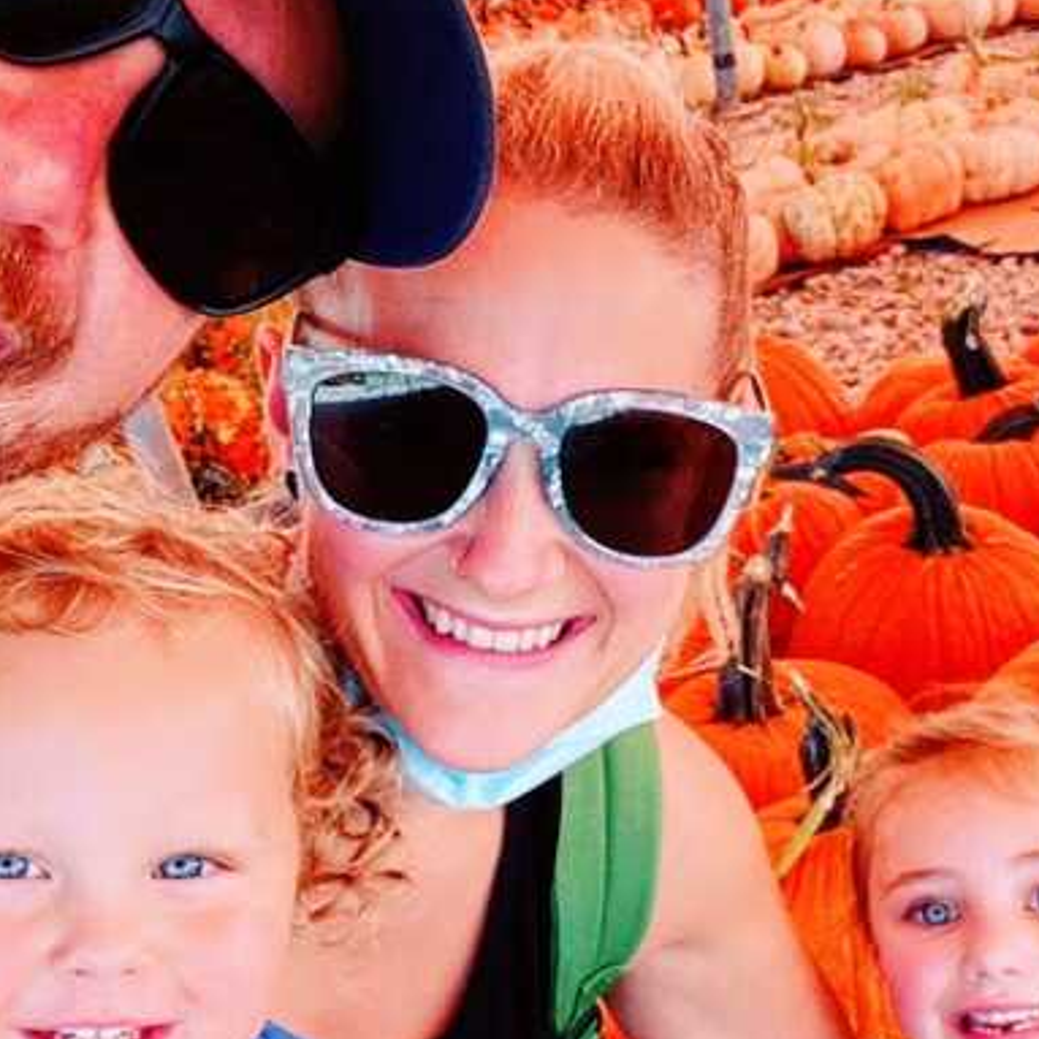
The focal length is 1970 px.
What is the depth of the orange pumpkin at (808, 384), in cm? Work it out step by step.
Edges: (781, 334), (824, 439)
Actual span ~ 19.6 cm
Apparent span = sqrt((824 - 781)**2 + (439 - 334)**2) = 113 px
Distance from the camera = focal length * actual span / apparent span = 1970 * 19.6 / 113 = 341.7 cm
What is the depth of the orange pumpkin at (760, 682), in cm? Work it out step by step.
Edges: (745, 559), (874, 746)
Actual span ~ 24.1 cm
Apparent span = sqrt((874 - 745)**2 + (746 - 559)**2) = 227 px
Distance from the camera = focal length * actual span / apparent span = 1970 * 24.1 / 227 = 209.1 cm
